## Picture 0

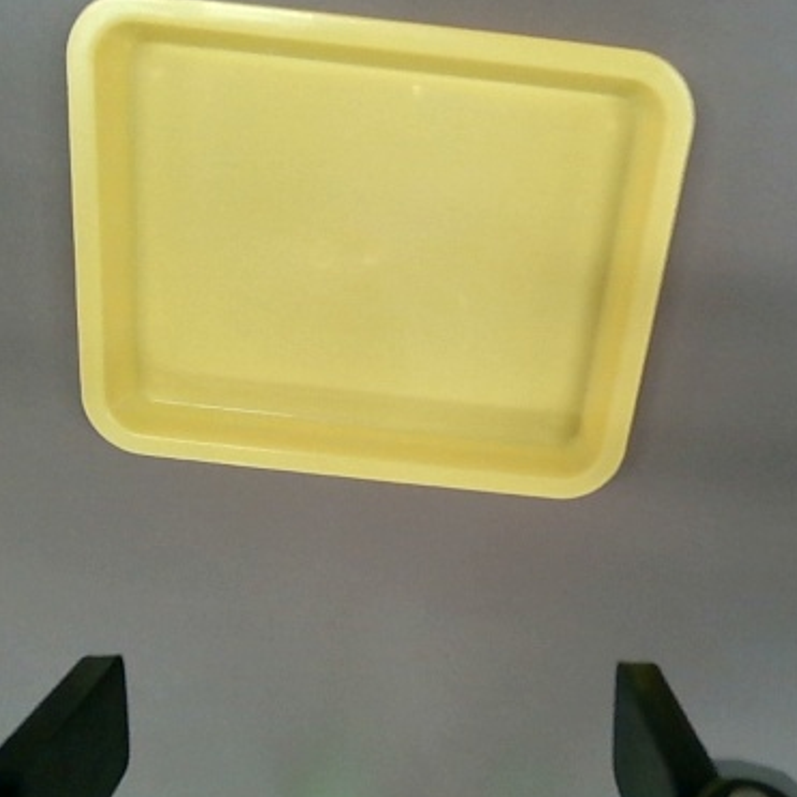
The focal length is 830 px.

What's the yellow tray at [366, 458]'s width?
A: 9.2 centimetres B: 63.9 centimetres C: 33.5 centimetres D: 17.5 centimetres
C
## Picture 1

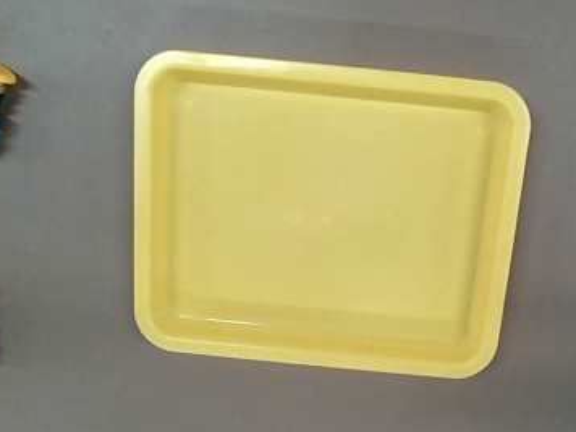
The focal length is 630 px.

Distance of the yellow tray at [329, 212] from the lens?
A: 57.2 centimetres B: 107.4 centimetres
A
